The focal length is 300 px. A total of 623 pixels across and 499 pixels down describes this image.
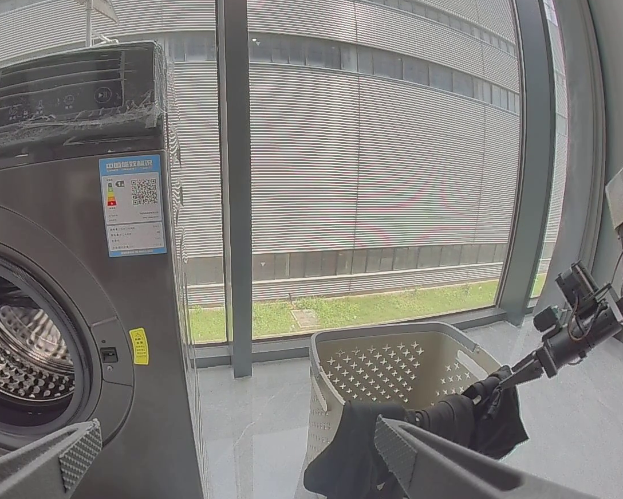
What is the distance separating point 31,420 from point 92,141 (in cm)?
46.2

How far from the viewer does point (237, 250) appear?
862 millimetres

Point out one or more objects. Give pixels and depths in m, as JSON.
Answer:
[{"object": "drum", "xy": [3, 352], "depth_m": 0.362}]

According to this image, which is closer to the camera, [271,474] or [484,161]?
[271,474]

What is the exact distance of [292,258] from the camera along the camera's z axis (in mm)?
1093

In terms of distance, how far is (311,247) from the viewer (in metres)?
1.107

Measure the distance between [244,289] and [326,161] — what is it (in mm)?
522

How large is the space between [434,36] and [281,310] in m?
1.279

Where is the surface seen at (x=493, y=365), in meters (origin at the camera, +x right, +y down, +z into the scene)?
(0.397, 0.232, 0.582)

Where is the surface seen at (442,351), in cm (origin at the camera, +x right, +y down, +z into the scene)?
(33.7, 24.6, 72.2)

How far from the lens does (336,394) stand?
1.523ft

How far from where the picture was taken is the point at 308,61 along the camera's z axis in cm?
93.0

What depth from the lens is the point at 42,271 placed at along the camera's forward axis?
25.6cm

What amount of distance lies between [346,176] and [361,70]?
1.278 feet

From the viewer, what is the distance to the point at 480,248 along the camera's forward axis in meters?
1.474

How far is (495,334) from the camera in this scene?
1420 millimetres

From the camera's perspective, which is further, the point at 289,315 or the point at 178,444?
the point at 289,315

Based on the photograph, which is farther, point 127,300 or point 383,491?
point 383,491
